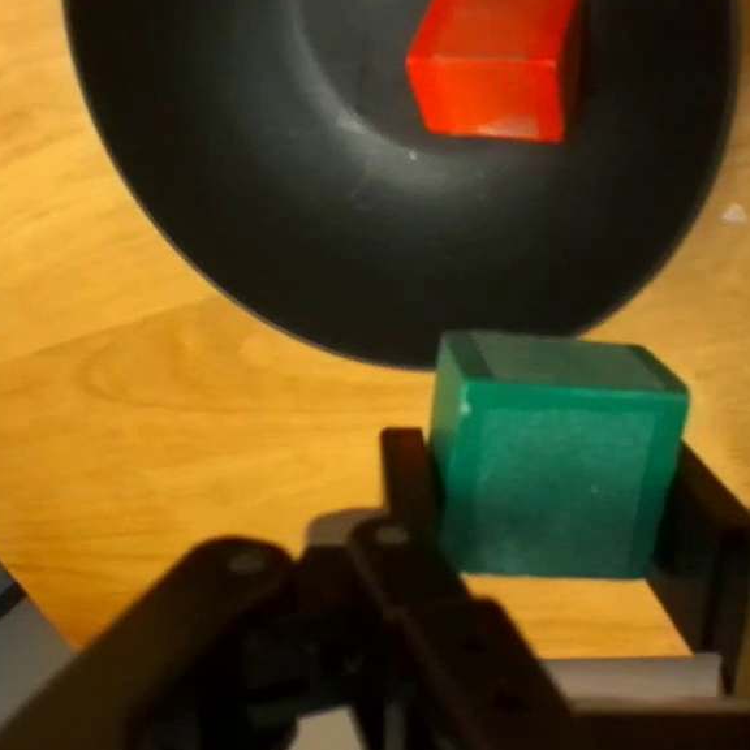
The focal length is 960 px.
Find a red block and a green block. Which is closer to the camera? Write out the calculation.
Red block: pixel (498, 42), depth ≈ 24.5 cm
Green block: pixel (555, 410), depth ≈ 14.0 cm
Compare the depths: 14.0 < 24.5
Closer to the camera: green block
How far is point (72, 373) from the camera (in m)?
0.447
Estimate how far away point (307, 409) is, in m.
0.406
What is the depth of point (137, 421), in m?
0.452
